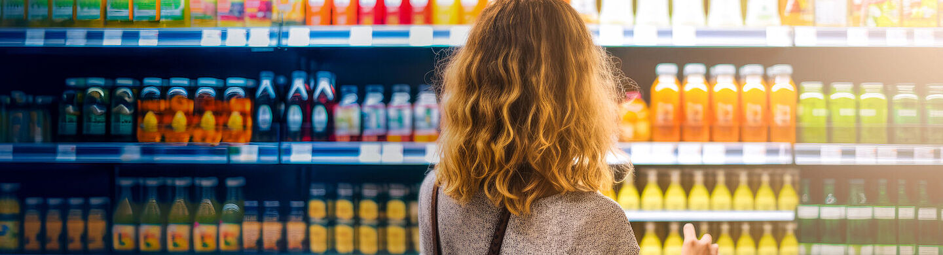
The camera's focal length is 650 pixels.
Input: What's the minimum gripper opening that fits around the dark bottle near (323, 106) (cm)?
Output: Roughly 6 centimeters.
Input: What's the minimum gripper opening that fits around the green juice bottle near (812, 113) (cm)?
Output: Roughly 7 centimeters.
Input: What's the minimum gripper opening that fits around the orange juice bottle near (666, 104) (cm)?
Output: Roughly 7 centimeters.
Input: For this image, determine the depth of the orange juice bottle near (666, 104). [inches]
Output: Roughly 68 inches.
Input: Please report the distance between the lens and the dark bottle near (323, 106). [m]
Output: Roughly 1.73 meters.
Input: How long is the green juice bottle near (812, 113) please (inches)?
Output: Roughly 6 inches.
